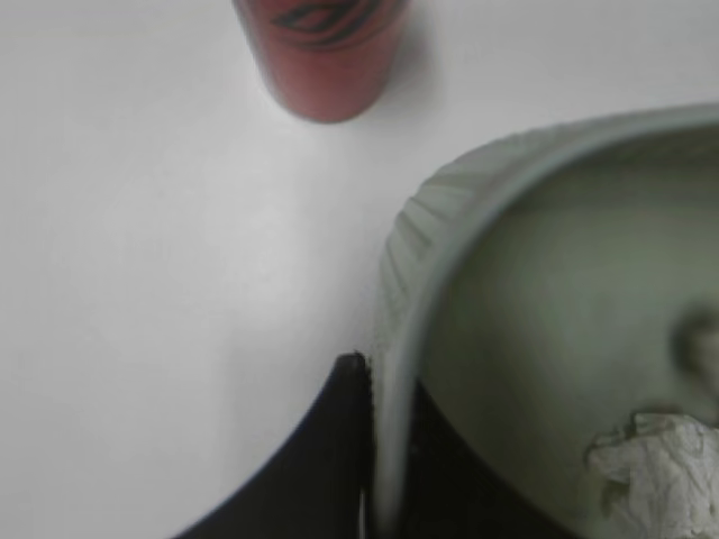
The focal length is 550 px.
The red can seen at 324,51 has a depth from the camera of 161 mm.
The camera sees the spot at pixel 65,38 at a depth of 230 mm.
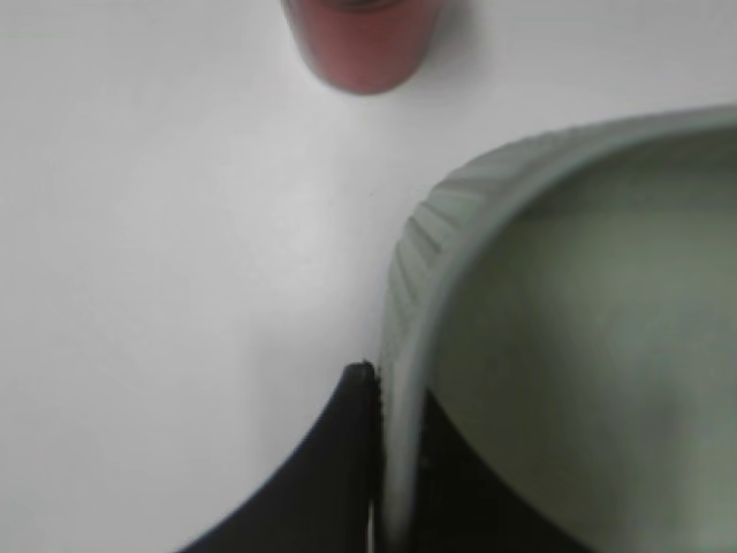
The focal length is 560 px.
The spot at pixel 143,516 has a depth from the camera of 232 mm.
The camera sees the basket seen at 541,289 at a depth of 158 mm.
